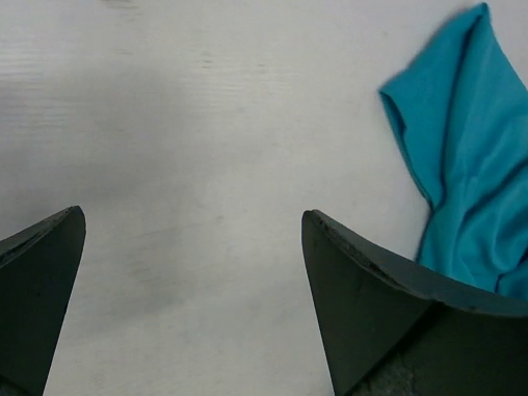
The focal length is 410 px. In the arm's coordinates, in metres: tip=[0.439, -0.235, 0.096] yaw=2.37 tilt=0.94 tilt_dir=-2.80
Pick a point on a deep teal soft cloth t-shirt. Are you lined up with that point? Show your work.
Deep teal soft cloth t-shirt: at (463, 112)
Spot straight below the gripper: (125, 191)
Error right in the picture ≈ 0.287 m
Error up in the picture ≈ 0.050 m
Picture right, in the arm's axes = (cos(yaw), sin(yaw)) = (cos(2.37), sin(2.37)) = (-0.717, 0.697)
Picture up, in the arm's axes = (-sin(yaw), cos(yaw)) = (-0.697, -0.717)
Move = error right × picture right + error up × picture up = 0.287 × (-0.717, 0.697) + 0.050 × (-0.697, -0.717) = (-0.241, 0.164) m
Goal = tip + move = (0.439, -0.235) + (-0.241, 0.164) = (0.198, -0.071) m
Length of the move = √((-0.241)² + 0.164²) = 0.292 m
Lined up (within 0.02 m)? 0.292 ≥ 0.02, so no
